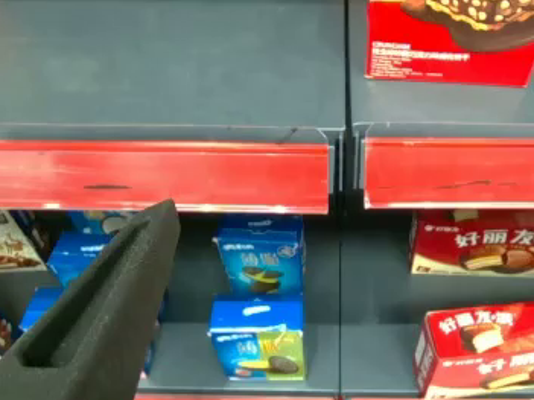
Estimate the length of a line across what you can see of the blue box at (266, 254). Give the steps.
Physical span: about 9.8 cm
Endpoints: (221, 254), (303, 254)
Span in pixels = 303 - 221 = 82 px
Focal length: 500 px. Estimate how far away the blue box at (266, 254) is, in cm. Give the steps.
Distance from the camera = focal length * physical span / span in pixels = 500 * 9.8 / 82 = 59.8 cm
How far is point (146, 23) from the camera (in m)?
0.341
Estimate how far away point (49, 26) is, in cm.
33.8
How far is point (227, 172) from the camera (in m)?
0.280
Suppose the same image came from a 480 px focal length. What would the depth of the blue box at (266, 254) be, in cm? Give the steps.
Distance from the camera = focal length * physical span / span in pixels = 480 * 9.8 / 82 = 57.4 cm
